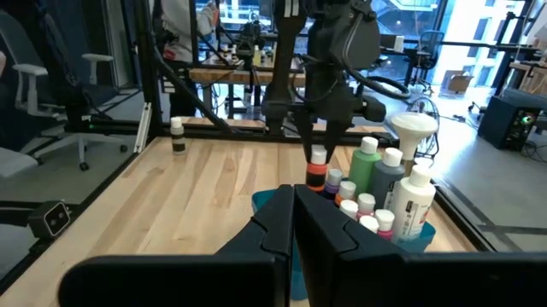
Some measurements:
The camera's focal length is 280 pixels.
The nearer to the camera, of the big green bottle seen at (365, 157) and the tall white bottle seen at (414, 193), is the tall white bottle.
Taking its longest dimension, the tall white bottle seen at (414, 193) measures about 4.5 inches.
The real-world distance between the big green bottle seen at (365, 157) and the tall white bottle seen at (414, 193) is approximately 4.3 inches.
